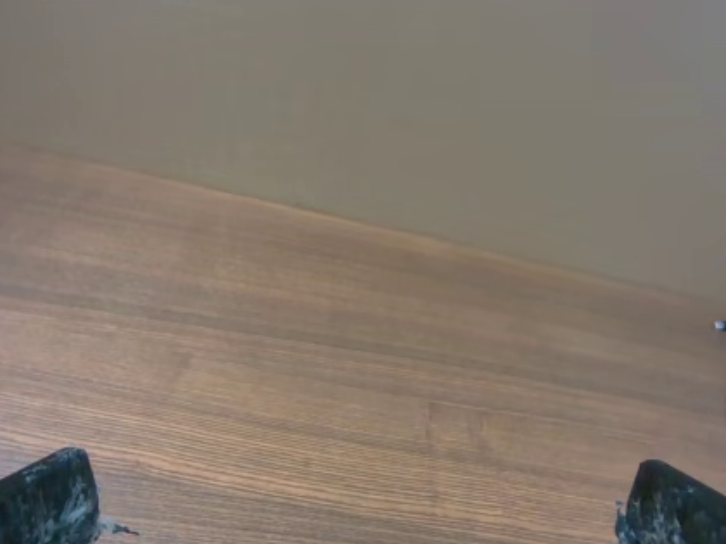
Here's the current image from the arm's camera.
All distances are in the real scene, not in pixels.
distance from the spot at column 356, row 163 to the spot at column 659, row 524? Tell me briefly.
Answer: I'd say 53.9 centimetres.
Tell me how far into the scene the spot at column 706, row 11 sits, measured from the camera. Tell me briefly.
Answer: Approximately 51.6 centimetres.
Could you estimate how far the spot at column 356, row 163 is from the camera? Tell me briefly.
Answer: I'd say 59.9 centimetres.
Q: distance between the spot at column 676, row 328 and the spot at column 18, row 380? Tell me briefly.
Answer: Looks like 58.3 centimetres.
What is the depth value of the spot at column 659, row 524? Tell me briefly.
Answer: It's roughly 8.5 centimetres from the lens.
What's the distance to the spot at column 18, row 380 from the camera position? Tell me briefly.
Answer: I'd say 31.6 centimetres.
I'm wondering how far the spot at column 109, row 232 is from the spot at column 706, row 11. Tell me briefly.
Answer: It's about 57.4 centimetres.
